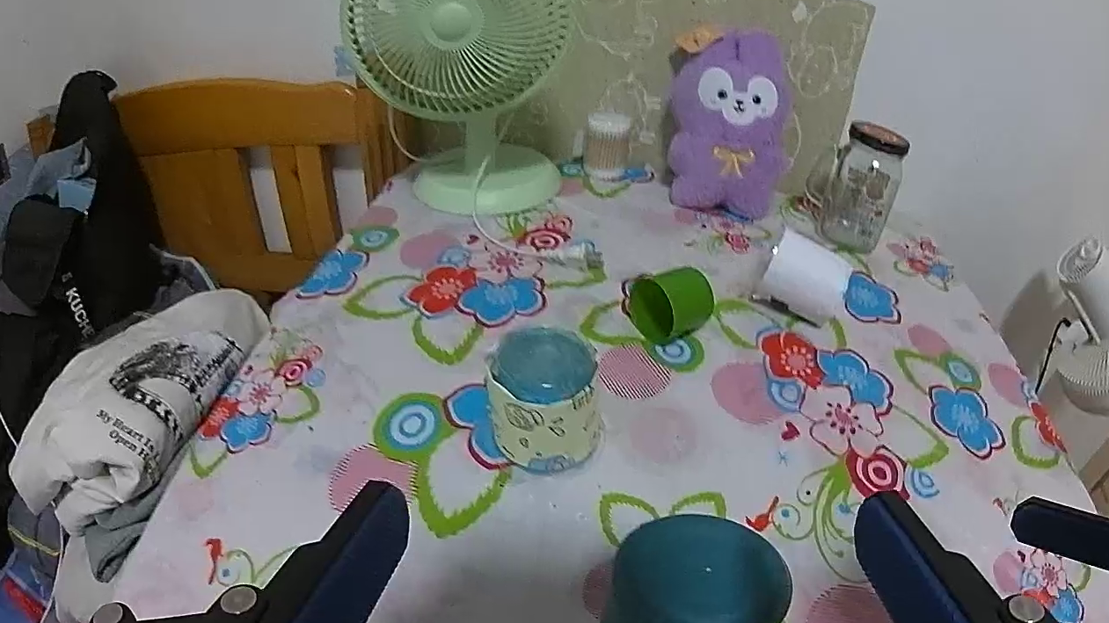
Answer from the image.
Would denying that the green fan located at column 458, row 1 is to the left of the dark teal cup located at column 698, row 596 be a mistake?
Yes.

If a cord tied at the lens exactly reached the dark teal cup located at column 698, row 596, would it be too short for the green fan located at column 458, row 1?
Yes.

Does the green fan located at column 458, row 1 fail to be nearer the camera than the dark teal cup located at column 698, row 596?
Yes.

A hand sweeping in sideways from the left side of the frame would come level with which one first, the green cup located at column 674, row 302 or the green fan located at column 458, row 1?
The green fan.

